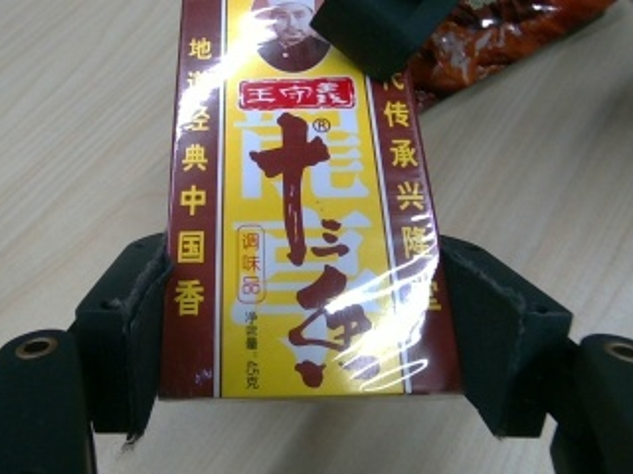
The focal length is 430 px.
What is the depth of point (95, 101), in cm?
23.0
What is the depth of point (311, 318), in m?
0.08
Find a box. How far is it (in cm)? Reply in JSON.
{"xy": [307, 305], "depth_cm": 7.9}
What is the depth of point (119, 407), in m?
0.07
